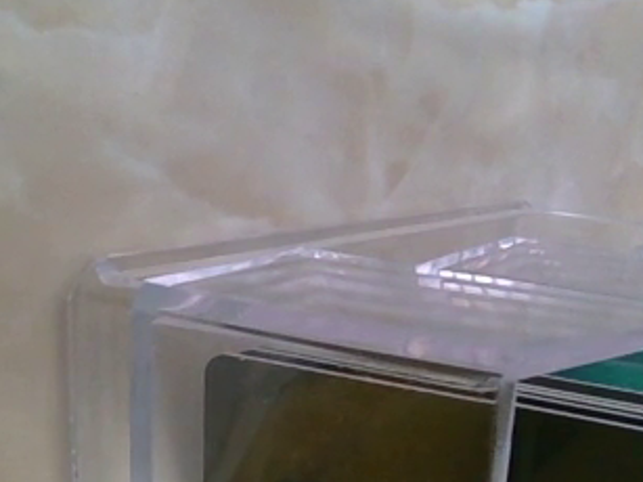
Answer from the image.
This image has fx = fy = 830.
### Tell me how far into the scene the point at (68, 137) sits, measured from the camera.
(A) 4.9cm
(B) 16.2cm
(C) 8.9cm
C

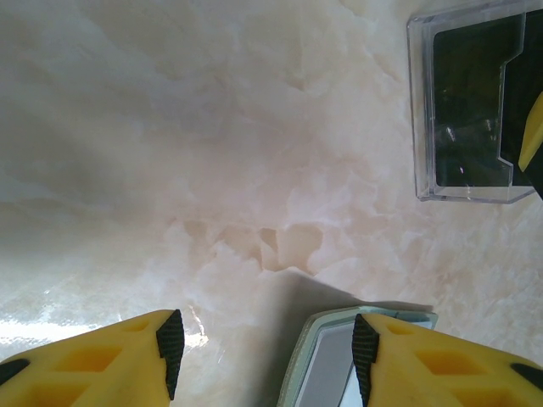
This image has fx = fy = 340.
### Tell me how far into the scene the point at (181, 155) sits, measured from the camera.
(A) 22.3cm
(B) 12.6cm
B

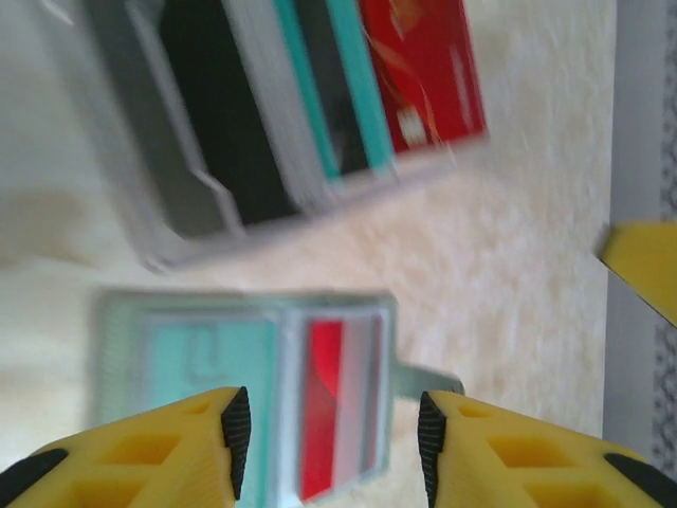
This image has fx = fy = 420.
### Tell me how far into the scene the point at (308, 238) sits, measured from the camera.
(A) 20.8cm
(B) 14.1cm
A

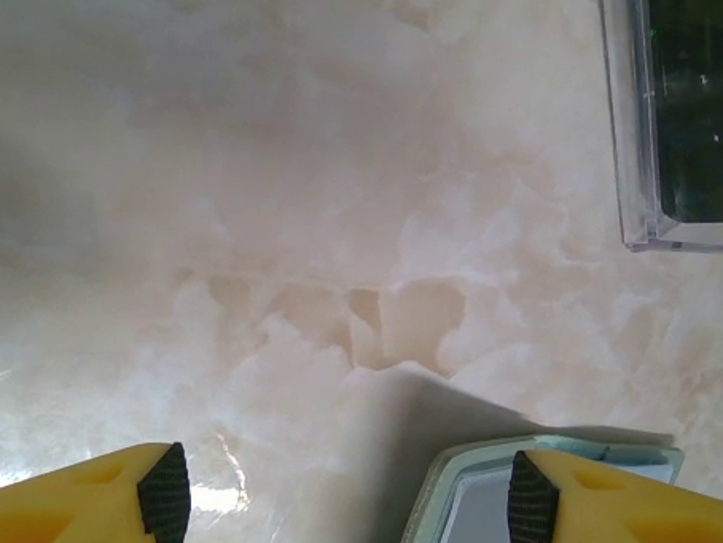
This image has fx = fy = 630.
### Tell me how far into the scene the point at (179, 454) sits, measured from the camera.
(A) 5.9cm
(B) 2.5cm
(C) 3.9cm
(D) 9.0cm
D

